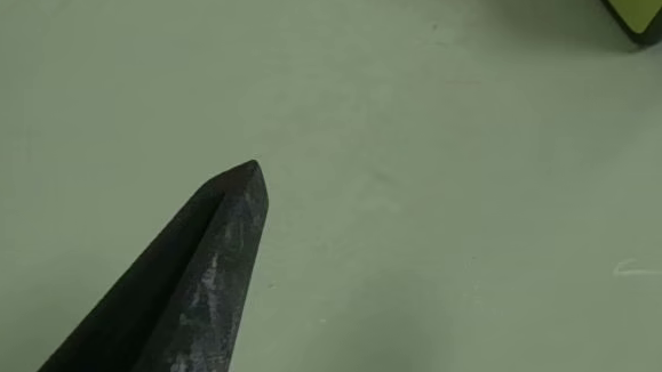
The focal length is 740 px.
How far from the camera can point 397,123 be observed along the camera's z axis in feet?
0.814

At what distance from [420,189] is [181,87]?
3.34 inches

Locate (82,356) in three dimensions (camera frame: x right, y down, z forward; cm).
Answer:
(-2.6, 1.9, 8.7)

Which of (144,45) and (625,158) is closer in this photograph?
(625,158)

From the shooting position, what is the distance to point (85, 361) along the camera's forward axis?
0.087 metres

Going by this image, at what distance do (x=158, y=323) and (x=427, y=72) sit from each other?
180 millimetres

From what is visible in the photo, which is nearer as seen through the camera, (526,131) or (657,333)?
(657,333)

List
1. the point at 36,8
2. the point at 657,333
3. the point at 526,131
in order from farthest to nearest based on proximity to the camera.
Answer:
the point at 36,8, the point at 526,131, the point at 657,333

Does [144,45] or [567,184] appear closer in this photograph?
[567,184]

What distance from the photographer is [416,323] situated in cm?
23.0

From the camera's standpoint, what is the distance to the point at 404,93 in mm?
251

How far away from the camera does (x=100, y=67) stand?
10.22 inches

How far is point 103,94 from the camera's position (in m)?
0.257

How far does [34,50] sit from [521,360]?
0.186 m

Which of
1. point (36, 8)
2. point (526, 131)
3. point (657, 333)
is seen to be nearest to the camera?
point (657, 333)

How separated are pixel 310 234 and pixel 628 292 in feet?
0.344

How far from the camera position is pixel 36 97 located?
258 mm

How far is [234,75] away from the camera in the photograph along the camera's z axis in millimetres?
256

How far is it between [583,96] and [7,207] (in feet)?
0.618

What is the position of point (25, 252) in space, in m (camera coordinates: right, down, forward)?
(-0.090, 0.021, 0.245)

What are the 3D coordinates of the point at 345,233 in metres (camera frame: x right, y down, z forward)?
(0.006, 0.015, 0.240)

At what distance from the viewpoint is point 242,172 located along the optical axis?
0.121 meters

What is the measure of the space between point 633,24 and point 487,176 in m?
0.074
